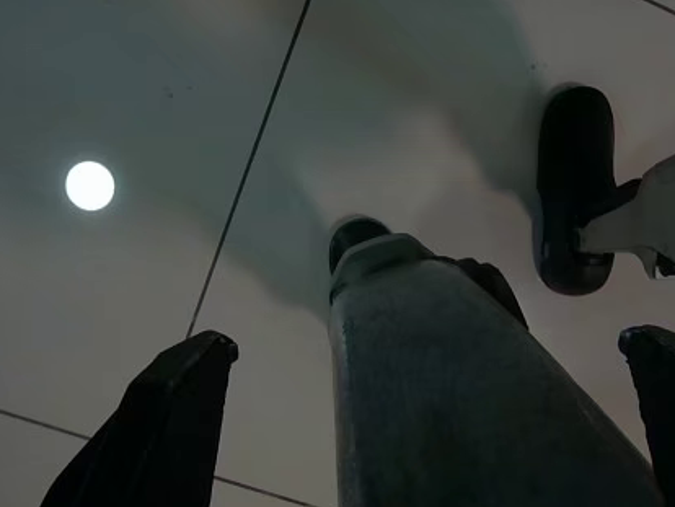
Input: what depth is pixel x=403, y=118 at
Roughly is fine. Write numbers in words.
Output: Sixty-two centimetres
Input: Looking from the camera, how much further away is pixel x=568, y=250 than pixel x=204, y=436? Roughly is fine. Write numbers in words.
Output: Fifty-one centimetres
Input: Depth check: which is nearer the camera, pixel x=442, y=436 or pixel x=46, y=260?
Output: Pixel x=442, y=436
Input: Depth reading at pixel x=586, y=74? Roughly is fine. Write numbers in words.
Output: Sixty-two centimetres
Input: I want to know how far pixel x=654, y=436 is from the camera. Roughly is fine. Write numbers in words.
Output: Ten centimetres
